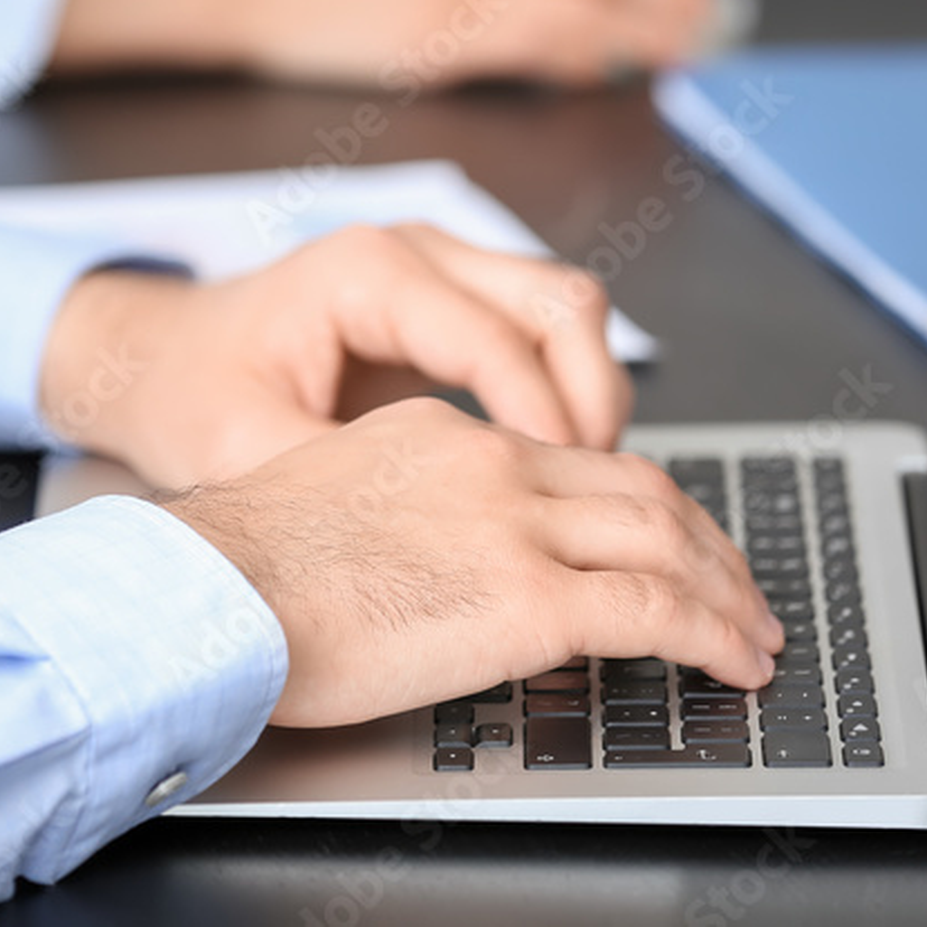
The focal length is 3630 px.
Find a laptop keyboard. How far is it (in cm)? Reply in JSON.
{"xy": [690, 699], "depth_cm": 67.2}
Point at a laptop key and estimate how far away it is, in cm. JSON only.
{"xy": [679, 757], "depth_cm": 65.6}
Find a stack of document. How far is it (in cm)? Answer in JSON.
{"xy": [276, 213], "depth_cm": 86.8}
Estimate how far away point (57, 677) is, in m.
0.640
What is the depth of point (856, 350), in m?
0.807
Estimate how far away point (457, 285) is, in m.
0.750
